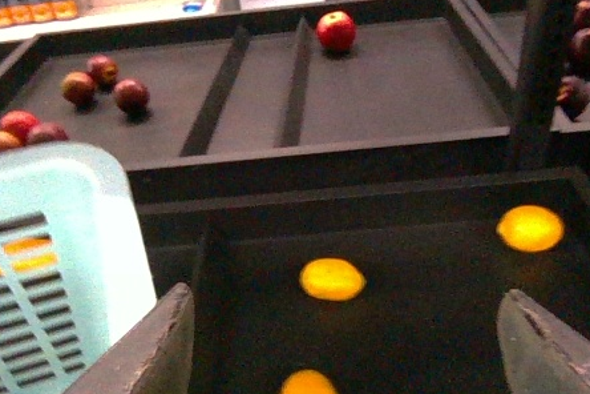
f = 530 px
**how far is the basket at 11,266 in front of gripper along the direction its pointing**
Approximately 16.0 cm.

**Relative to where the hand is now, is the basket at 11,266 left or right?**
I'd say left.

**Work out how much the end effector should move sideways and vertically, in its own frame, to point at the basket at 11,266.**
Go 17.2 cm to the left and 11.9 cm down.

